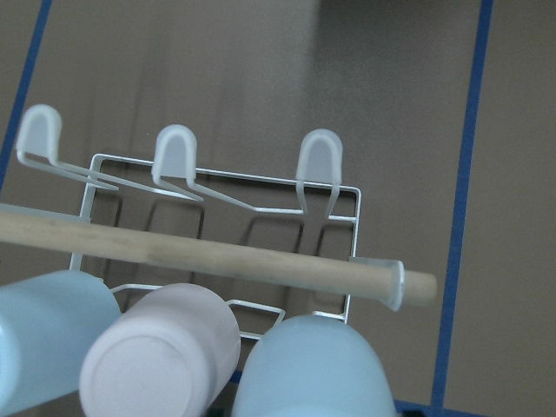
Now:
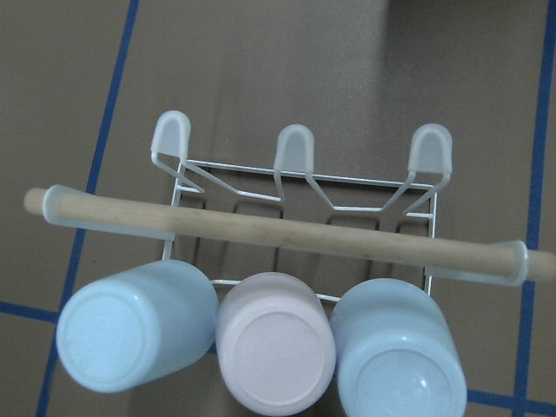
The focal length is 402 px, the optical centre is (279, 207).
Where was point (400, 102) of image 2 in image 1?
[329, 100]
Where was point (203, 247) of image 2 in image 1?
hidden
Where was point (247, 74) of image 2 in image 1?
[170, 63]
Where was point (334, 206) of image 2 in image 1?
[254, 207]
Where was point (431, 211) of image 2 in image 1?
[355, 214]
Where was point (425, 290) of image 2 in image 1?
[346, 296]
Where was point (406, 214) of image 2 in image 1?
[328, 217]
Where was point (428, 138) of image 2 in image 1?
[318, 145]
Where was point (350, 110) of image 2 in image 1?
[278, 106]
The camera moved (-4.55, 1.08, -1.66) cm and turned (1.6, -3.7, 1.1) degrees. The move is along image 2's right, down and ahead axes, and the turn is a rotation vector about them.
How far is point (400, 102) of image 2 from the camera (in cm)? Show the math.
Match in image 1: (329, 100)
Lens distortion: small
With the camera's turn undone = (329, 100) rotated by (-1.6, 3.7, -1.1) degrees = (353, 110)
Disparity in x = 353 - 400 = -47 px
Pixels from centre = 353 - 279 = 74 px
Depth = (focal length × move right - pixels from centre × move ahead) / disparity = (402 × (-4.55) - 74 × (-1.66)) / (-47) = (-1829.1 - (-122.84)) / (-47) = -1706.26 / (-47) = 36.3 cm
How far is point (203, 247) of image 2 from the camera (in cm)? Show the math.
Match in image 1: hidden, so can't triangulate
Estimated depth ≈ 36.6 cm
